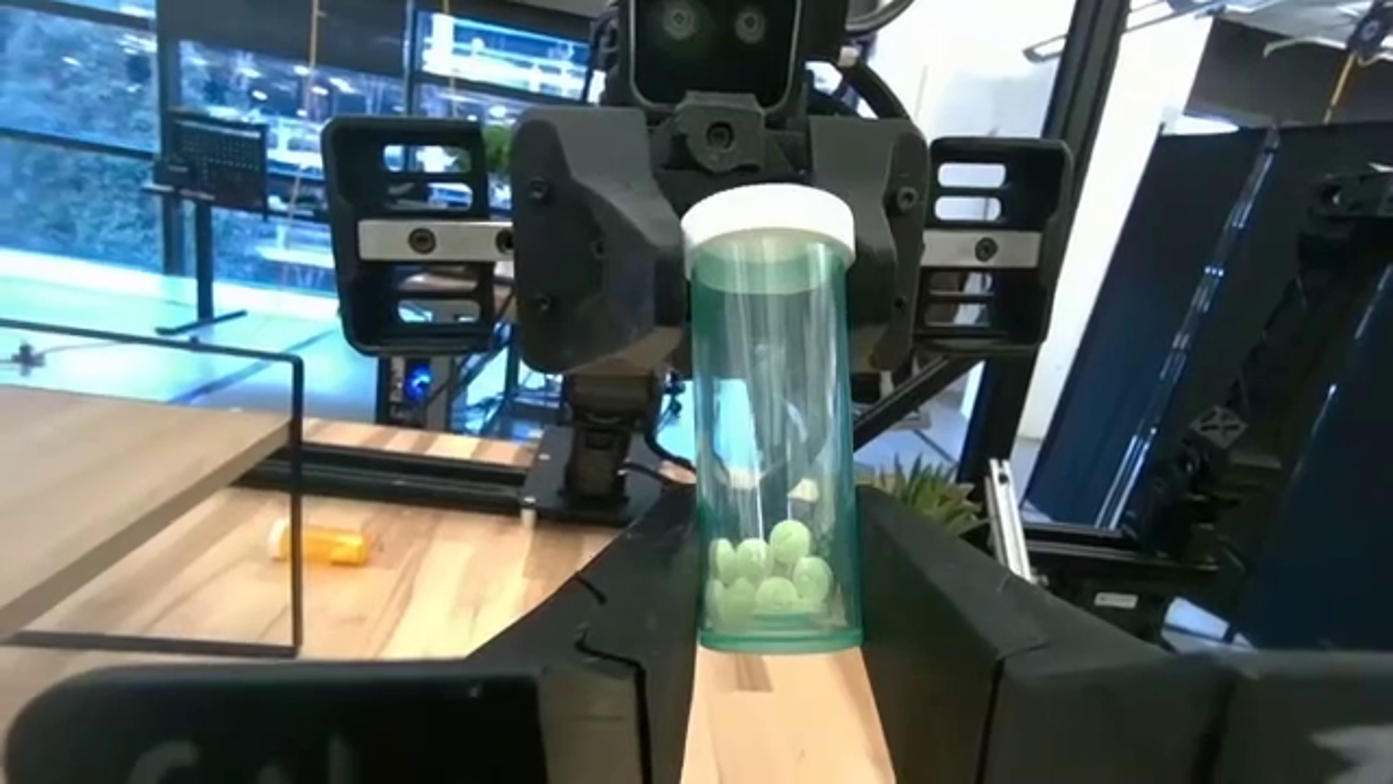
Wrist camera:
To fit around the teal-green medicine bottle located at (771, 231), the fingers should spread 2 cm.
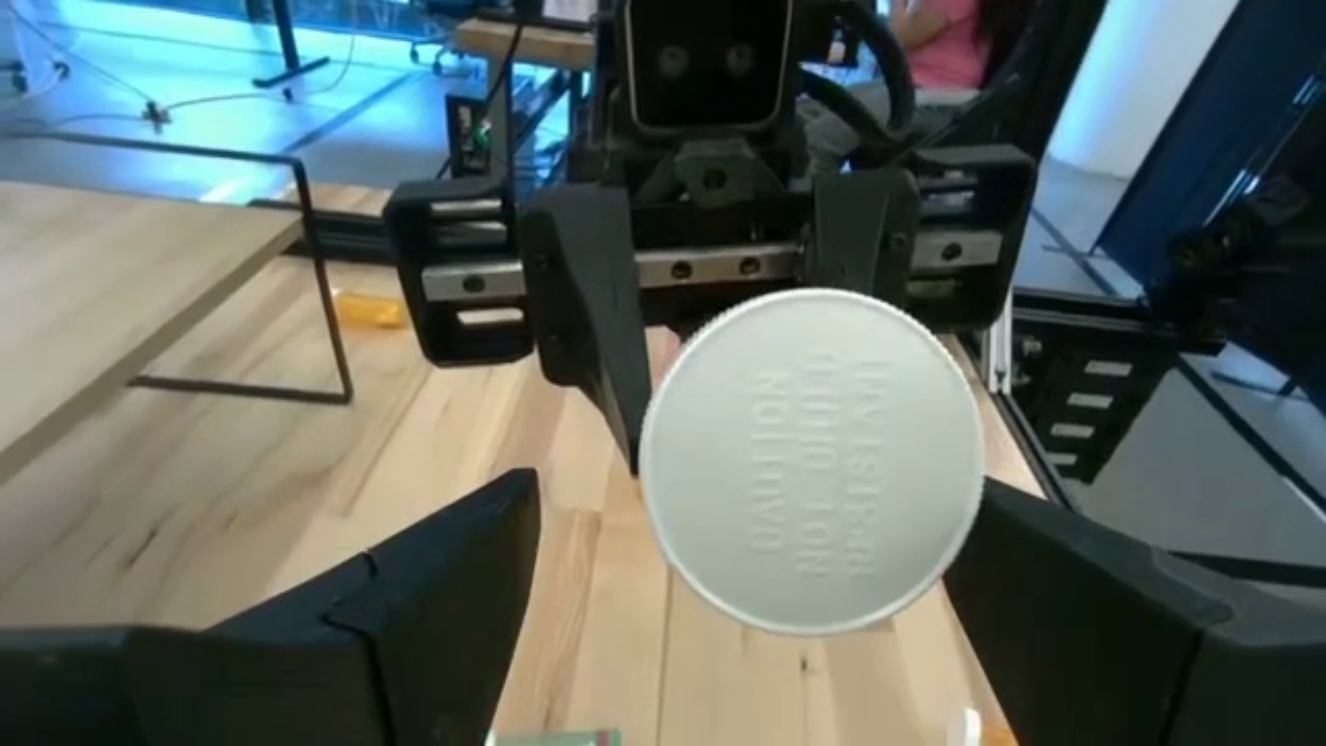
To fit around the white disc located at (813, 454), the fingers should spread 4 cm.
